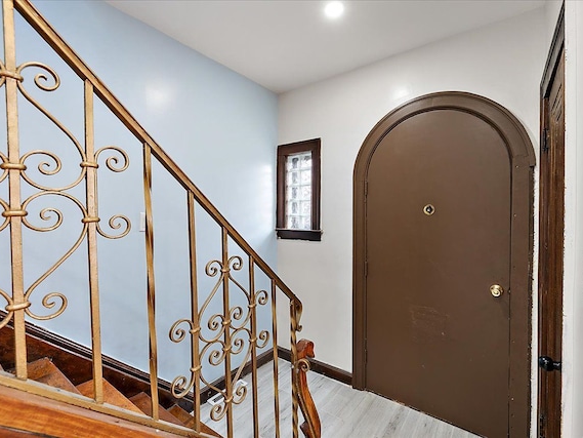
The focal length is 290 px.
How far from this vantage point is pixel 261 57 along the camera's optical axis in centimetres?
222

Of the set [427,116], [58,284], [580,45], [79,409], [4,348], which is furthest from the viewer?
[427,116]

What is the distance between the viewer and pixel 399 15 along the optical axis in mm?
1734

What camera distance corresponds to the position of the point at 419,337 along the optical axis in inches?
79.9

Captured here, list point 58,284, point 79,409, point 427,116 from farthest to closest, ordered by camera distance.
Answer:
point 427,116 → point 58,284 → point 79,409

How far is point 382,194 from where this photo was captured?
2.17 metres

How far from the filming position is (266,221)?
2.77 metres

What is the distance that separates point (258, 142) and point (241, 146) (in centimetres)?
22

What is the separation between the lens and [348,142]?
2.37 m

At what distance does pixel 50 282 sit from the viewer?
1502 mm

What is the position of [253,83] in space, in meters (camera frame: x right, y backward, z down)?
(-0.33, -2.61, -1.20)

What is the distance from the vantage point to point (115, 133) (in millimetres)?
1730

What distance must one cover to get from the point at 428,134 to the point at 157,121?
5.93ft

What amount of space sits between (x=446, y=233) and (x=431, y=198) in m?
0.25

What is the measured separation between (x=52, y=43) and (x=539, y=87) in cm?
215

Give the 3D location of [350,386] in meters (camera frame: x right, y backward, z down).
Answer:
(0.48, -2.33, 1.33)

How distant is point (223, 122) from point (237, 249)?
1.04 metres

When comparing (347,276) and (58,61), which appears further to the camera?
(347,276)

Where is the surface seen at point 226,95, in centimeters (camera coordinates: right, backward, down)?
(-52, -238, -100)

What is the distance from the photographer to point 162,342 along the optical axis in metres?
1.99

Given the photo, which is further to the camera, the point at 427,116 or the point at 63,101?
the point at 427,116

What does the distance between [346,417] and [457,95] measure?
2250 mm

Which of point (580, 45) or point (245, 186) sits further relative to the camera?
point (245, 186)
